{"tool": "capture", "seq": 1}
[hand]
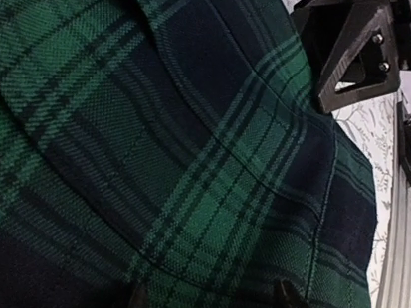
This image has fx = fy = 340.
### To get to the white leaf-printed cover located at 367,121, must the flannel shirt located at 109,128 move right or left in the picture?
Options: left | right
right

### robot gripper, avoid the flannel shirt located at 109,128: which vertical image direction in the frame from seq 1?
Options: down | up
down

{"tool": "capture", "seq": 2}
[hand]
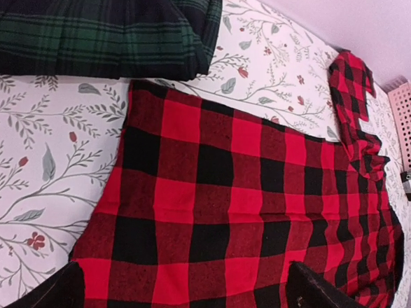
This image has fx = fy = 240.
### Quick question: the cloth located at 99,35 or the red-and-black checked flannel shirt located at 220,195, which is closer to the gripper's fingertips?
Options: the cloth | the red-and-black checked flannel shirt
the red-and-black checked flannel shirt

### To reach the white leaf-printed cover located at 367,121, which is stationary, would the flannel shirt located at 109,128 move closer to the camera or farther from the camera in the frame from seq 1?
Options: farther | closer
farther

